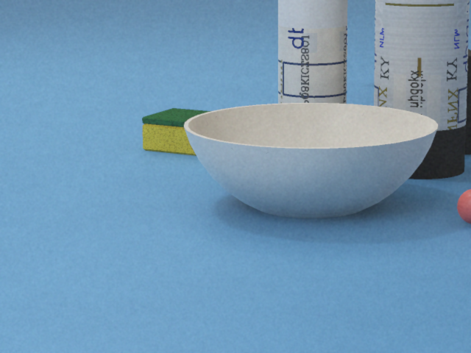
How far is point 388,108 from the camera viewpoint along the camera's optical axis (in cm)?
107.0

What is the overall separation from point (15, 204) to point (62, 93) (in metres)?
0.536

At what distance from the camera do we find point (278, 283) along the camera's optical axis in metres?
0.824

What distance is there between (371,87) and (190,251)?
0.719m

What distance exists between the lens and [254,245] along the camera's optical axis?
0.910 meters

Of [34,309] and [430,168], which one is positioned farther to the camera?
[430,168]

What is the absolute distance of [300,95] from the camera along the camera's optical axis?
1.164 meters

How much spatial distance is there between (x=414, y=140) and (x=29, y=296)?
301 millimetres

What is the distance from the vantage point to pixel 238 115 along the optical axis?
107.8 centimetres

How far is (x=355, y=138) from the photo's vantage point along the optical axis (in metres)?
1.081

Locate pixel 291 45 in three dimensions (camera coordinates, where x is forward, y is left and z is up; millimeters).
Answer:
(1159, -47, 112)

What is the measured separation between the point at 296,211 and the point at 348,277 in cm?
13.8

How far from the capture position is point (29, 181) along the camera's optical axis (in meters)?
1.106

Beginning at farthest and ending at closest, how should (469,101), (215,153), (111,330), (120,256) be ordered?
1. (469,101)
2. (215,153)
3. (120,256)
4. (111,330)

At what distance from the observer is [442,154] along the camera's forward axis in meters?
1.099

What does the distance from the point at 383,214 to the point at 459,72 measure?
169mm

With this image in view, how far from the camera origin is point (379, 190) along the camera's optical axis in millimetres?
959

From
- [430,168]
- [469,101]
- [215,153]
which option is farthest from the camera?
[469,101]

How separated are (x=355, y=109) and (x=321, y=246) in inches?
8.31

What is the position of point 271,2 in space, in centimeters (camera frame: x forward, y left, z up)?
(263.3, -7.1, 33.8)

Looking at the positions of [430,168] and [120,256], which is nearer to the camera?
[120,256]

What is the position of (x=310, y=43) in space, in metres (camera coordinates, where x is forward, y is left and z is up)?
(1.152, -0.063, 0.113)

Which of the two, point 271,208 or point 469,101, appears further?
point 469,101
